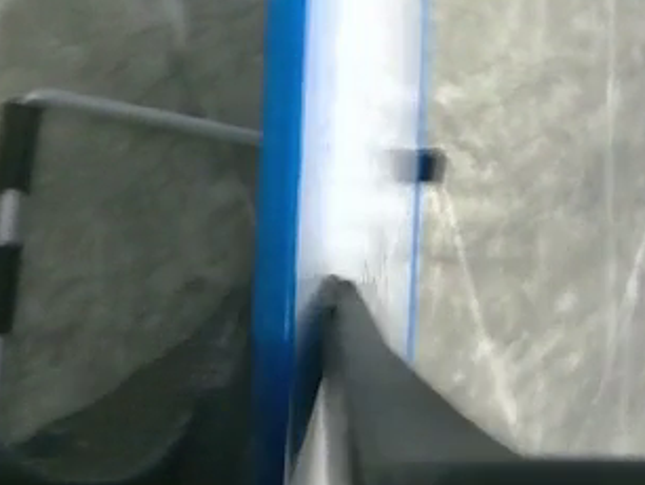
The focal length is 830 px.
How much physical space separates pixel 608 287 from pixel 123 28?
1.098 ft

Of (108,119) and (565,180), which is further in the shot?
(565,180)

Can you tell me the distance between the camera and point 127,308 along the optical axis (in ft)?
0.88

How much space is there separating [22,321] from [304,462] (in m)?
0.15

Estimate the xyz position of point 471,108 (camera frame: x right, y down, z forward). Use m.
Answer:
(0.070, -0.064, 0.388)

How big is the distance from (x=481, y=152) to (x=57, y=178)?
0.21m

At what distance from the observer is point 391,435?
8.0 cm

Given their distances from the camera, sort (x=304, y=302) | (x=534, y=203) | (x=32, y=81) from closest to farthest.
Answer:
(x=304, y=302) < (x=32, y=81) < (x=534, y=203)

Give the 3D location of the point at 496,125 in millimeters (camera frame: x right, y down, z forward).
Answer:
(85, -57, 402)

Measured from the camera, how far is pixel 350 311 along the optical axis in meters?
0.12

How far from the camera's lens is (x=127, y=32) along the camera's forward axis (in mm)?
262

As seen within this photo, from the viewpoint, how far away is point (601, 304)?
0.48 meters

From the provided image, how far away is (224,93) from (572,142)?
0.24 meters

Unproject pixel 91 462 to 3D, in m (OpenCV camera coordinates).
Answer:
(-0.019, 0.018, 0.070)

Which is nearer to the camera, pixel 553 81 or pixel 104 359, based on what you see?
pixel 104 359

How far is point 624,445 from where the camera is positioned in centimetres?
50.5

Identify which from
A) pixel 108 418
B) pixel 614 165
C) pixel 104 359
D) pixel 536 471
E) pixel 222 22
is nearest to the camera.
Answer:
pixel 536 471

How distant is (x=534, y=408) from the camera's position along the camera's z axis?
43.3 cm

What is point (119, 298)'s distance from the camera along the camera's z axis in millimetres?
264

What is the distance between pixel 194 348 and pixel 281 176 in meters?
0.03

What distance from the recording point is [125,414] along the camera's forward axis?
0.282 feet

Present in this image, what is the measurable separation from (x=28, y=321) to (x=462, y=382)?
8.48 inches

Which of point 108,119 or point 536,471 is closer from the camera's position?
point 536,471
